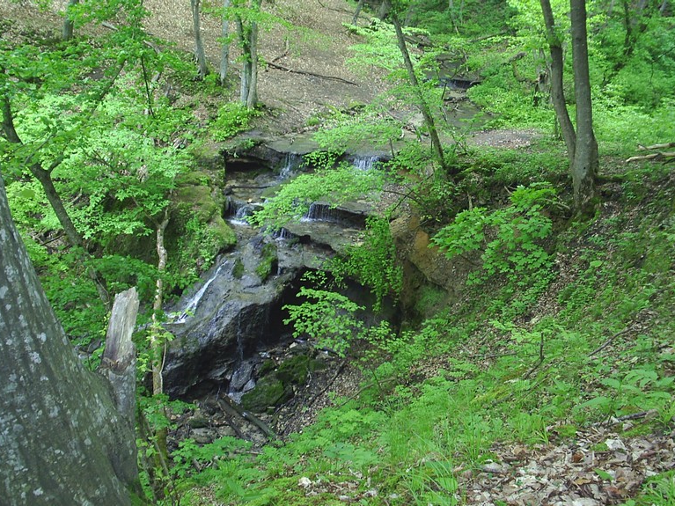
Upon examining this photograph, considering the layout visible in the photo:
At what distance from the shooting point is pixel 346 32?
937 inches

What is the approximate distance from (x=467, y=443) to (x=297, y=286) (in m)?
7.07

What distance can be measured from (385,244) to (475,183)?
6.99 feet

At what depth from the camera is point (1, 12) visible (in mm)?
16035

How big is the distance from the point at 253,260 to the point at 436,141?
15.9ft

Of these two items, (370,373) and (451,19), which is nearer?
(370,373)

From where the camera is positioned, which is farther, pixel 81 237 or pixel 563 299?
pixel 81 237

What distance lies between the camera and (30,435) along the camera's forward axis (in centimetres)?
173

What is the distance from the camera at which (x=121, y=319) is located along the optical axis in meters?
2.75

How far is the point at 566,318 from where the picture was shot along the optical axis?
494cm

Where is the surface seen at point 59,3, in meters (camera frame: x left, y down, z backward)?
(11.16, -10.00, -17.88)

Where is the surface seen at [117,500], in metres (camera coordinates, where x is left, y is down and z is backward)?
(1.01, 1.14, -2.05)

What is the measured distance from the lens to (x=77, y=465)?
1.87 m

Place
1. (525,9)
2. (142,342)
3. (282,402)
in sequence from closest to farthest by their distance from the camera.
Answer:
(142,342), (282,402), (525,9)

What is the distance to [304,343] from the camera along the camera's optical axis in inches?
366

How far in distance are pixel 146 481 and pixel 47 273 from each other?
22.6 feet

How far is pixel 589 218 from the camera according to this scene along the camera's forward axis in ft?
19.9

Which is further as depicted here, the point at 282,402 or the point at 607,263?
the point at 282,402

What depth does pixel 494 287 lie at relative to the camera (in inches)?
269

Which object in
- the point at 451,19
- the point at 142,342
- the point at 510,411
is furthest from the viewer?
the point at 451,19

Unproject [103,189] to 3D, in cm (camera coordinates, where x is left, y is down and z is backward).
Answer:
(480, -130, -913)

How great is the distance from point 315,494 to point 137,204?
8.78m

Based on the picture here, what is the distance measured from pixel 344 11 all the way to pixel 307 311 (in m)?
25.8
